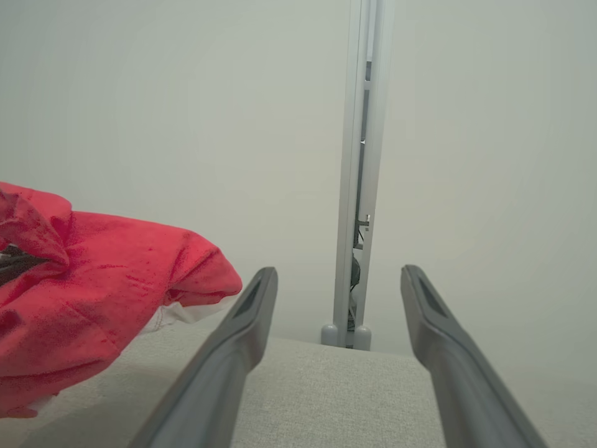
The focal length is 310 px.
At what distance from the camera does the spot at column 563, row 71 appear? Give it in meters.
around 0.478 m
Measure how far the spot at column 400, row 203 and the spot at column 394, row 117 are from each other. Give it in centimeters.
around 16.6 cm
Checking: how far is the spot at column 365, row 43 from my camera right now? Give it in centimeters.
around 55.9 cm
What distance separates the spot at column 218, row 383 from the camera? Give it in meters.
around 0.067 m
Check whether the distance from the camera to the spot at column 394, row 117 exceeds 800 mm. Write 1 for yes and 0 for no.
0
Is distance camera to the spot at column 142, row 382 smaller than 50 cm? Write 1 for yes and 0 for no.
1
